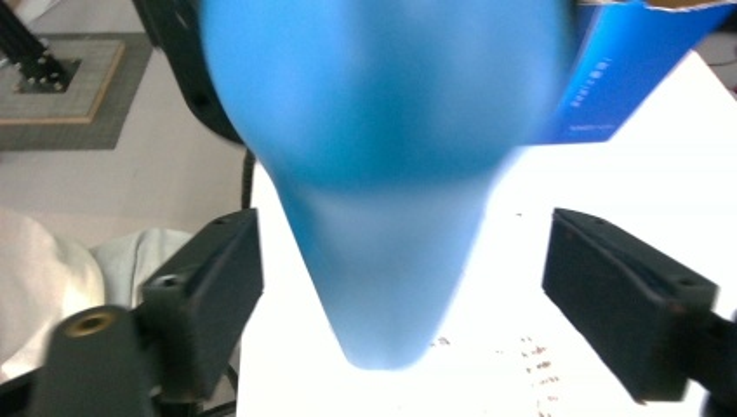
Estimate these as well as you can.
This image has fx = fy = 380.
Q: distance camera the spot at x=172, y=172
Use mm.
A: 1180
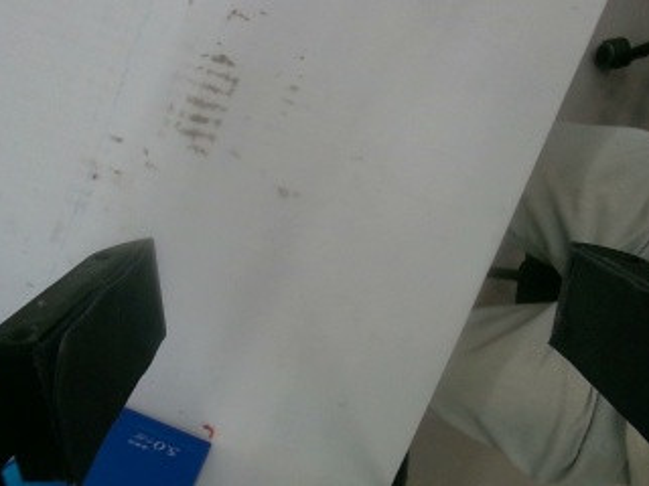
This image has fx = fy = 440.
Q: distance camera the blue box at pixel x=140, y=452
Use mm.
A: 280
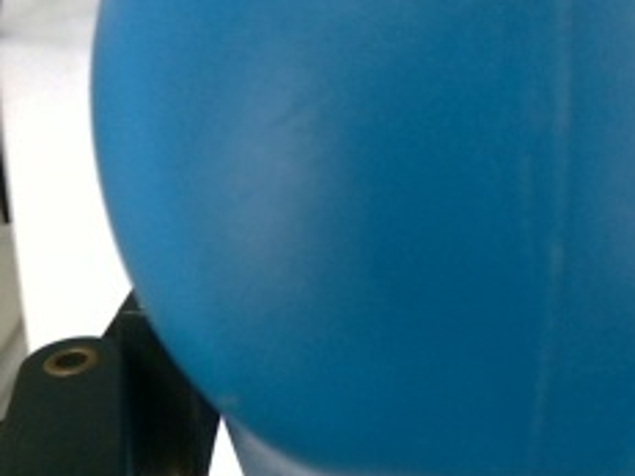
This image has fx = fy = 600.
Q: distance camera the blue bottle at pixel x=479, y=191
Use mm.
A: 53
